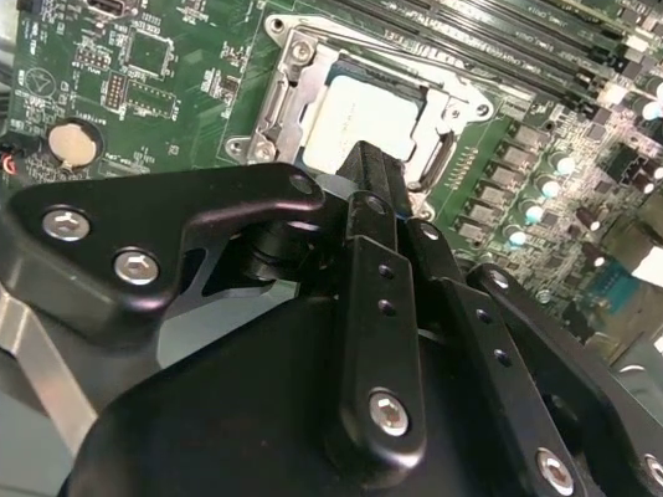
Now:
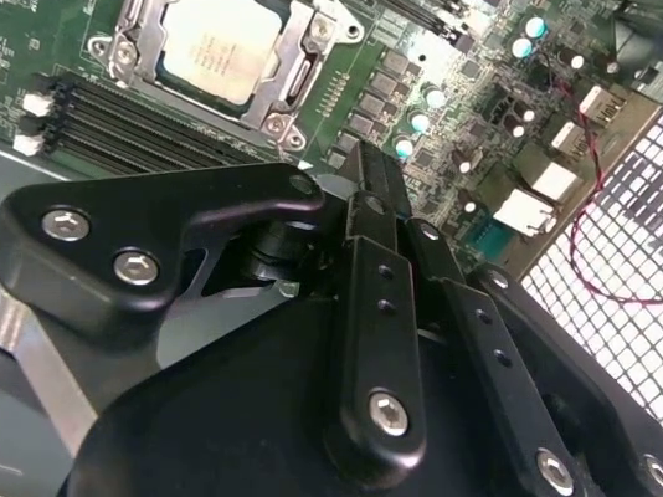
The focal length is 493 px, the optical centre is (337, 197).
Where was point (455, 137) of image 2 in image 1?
[580, 195]
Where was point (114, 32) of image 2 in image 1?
[253, 133]
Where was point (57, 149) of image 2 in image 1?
hidden
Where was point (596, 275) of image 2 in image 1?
out of view
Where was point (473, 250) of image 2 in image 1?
[597, 298]
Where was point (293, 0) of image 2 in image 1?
[429, 89]
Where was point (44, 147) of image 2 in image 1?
hidden
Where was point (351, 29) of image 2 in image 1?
[481, 107]
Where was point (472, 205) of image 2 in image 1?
[601, 260]
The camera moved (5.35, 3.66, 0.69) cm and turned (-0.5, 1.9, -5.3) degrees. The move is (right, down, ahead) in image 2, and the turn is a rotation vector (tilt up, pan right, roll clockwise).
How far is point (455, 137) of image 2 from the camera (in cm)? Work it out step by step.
Same point in image 1: (580, 195)
Lens distortion: small
Without the rotation = (580, 195) rotated by (0.5, -1.9, 5.3) degrees = (559, 212)
Parallax in x = 559 - 455 = 104 px
Pixels from centre = 559 - 337 = 222 px
Depth = (focal length * move right - pixels from centre * move ahead) / parallax = (493 * 5.35 - 222 * 0.69) / 104 = (2637.55 - 153.18) / 104 = 2484.37 / 104 = 23.9 cm
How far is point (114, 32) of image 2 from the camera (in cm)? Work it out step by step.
Same point in image 1: (253, 133)
Lens distortion: small
Without the rotation = (253, 133) rotated by (0.5, -1.9, 5.3) degrees = (243, 120)
Parallax in x = 243 - 114 = 129 px
Pixels from centre = 243 - 337 = -94 px
Depth = (focal length * move right - pixels from centre * move ahead) / parallax = (493 * 5.35 - (-94) * 0.69) / 129 = (2637.55 - (-64.86)) / 129 = 2702.41 / 129 = 20.9 cm
